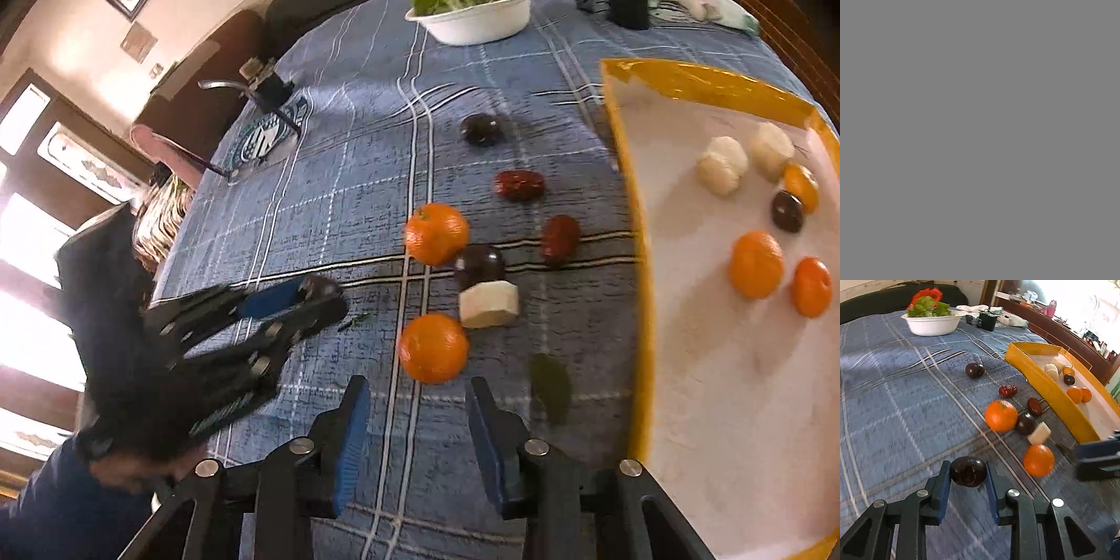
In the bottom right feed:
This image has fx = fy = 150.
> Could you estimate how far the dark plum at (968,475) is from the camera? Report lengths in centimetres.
10.6 cm.
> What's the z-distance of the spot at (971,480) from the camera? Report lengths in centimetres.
10.6 cm.
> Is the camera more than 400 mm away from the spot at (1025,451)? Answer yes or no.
No.
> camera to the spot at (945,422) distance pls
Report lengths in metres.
0.165 m.
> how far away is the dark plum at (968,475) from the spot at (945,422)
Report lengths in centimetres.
7.7 cm.
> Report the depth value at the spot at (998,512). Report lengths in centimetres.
6.8 cm.
